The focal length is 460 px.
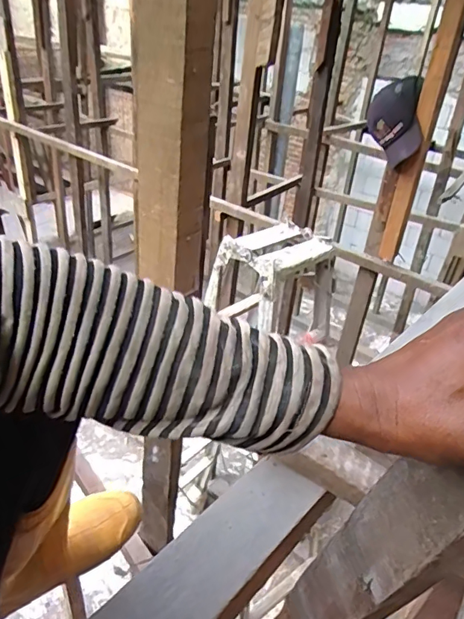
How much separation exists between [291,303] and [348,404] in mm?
1099

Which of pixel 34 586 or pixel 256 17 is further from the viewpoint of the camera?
pixel 256 17

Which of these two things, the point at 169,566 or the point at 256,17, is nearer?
the point at 169,566

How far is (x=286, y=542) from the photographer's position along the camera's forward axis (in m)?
0.658

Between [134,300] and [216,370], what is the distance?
0.180 feet

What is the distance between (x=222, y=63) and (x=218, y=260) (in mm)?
1595

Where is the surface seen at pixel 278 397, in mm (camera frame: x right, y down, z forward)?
(24, 45, 237)

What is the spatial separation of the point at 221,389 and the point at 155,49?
1.254 ft

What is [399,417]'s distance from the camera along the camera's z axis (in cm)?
24.3

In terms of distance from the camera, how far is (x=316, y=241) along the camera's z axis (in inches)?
54.30

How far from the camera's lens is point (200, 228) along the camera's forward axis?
57.1 cm

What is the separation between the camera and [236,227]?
199.8 centimetres

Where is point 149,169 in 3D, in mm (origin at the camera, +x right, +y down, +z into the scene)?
(-93, -157, 520)

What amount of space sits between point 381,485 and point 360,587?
109 mm

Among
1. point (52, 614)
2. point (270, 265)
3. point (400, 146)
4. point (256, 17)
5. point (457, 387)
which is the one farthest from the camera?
point (256, 17)

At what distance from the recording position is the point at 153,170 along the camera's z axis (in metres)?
0.518

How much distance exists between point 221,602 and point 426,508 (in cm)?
37.7

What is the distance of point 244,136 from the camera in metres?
1.869

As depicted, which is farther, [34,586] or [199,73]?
[34,586]

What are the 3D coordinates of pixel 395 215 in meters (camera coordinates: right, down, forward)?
(0.530, -0.307, 1.502)

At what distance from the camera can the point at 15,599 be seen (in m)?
0.571

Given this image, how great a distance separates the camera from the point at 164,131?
0.486 metres

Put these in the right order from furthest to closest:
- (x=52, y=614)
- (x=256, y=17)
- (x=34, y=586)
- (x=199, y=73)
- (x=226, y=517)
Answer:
(x=256, y=17) → (x=52, y=614) → (x=226, y=517) → (x=34, y=586) → (x=199, y=73)
